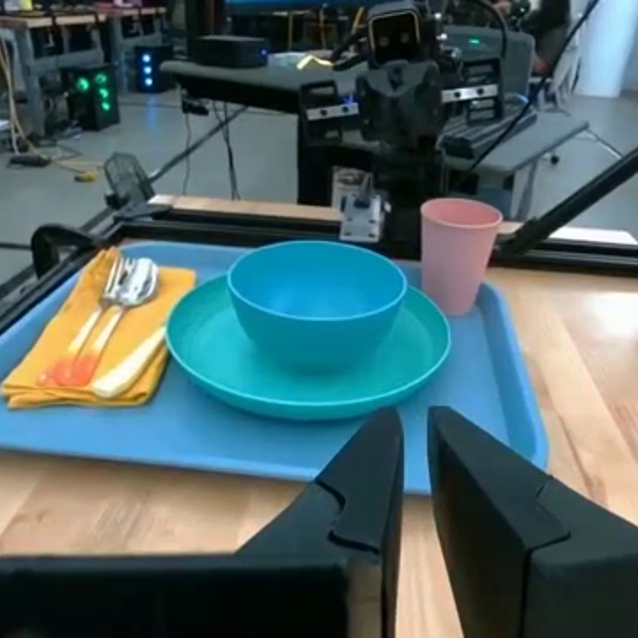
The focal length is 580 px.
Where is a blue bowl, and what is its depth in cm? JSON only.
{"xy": [318, 291], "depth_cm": 53.0}
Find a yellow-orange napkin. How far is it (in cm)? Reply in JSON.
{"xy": [29, 396], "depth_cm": 43.5}
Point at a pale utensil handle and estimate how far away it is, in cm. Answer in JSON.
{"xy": [121, 378], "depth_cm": 45.0}
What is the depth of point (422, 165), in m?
0.671
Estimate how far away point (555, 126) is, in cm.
124.3
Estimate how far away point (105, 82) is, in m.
4.331
